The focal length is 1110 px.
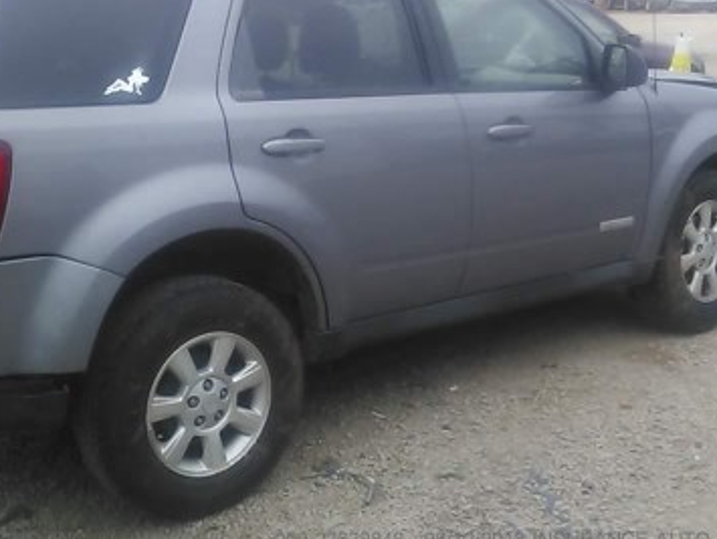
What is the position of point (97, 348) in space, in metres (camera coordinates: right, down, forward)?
(-0.76, 0.23, 3.16)

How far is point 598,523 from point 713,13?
3339 cm

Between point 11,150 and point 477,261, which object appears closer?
point 11,150

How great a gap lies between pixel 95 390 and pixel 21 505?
0.70 metres

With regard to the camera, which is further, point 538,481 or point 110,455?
point 538,481

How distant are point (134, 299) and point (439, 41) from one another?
5.15 ft

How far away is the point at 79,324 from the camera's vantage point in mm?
3026

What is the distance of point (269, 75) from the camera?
3.54m

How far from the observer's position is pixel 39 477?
3.77m

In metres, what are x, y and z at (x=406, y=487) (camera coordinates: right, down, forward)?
(0.16, 0.74, 3.74)

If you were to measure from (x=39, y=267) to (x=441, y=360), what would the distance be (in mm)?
2300

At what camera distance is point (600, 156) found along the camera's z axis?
15.0ft

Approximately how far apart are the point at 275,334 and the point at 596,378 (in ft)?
5.67

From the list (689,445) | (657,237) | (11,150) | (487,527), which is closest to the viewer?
(11,150)

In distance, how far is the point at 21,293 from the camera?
9.68ft

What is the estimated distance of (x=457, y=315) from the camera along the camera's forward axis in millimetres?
4222

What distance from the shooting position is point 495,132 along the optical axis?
4135 mm

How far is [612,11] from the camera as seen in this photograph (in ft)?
56.5

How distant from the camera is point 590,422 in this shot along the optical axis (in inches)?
168

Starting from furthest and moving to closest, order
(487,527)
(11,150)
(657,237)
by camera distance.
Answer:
1. (657,237)
2. (487,527)
3. (11,150)

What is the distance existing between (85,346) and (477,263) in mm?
1670

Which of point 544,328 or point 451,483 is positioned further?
point 544,328

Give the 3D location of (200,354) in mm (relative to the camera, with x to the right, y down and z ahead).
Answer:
(-489, 263, 3403)
